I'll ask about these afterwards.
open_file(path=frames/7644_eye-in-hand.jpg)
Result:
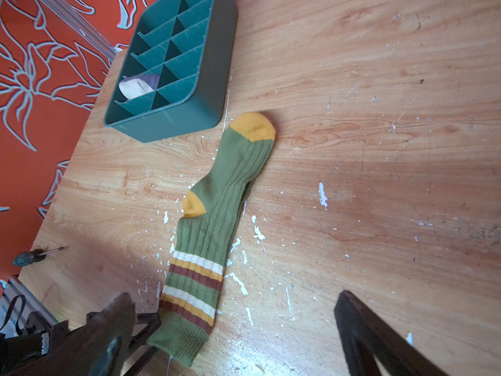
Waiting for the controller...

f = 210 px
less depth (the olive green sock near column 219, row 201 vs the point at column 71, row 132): the olive green sock near column 219, row 201
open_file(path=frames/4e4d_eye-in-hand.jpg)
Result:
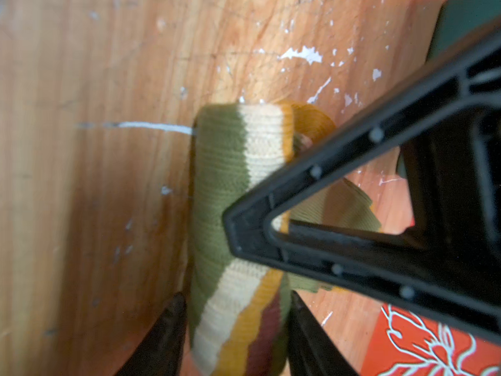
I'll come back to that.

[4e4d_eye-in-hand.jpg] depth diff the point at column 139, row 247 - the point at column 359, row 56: -83 mm
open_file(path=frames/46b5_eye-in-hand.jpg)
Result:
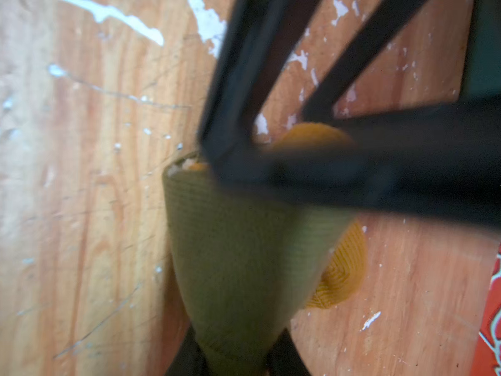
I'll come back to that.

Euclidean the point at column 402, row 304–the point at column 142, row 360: 258 mm
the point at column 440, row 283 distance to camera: 293 mm
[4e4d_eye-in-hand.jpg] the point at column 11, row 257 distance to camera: 51 mm
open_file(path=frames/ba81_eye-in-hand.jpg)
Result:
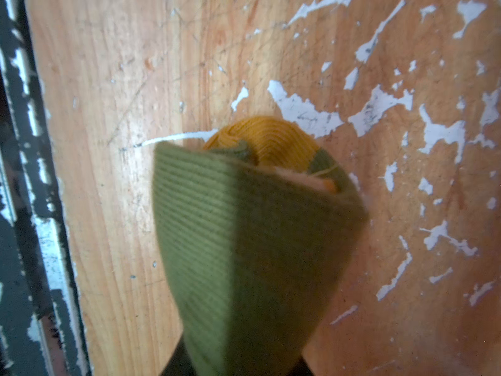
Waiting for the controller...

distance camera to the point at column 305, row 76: 95 mm
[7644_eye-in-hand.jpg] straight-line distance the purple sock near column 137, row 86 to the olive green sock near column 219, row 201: 275 mm
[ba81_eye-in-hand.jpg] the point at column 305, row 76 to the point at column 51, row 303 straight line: 167 mm
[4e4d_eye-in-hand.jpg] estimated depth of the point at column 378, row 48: 177 mm
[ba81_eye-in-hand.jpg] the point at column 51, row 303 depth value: 106 mm
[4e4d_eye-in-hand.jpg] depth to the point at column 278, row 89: 106 mm
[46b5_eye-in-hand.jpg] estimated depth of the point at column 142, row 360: 94 mm
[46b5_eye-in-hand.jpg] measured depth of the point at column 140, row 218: 85 mm
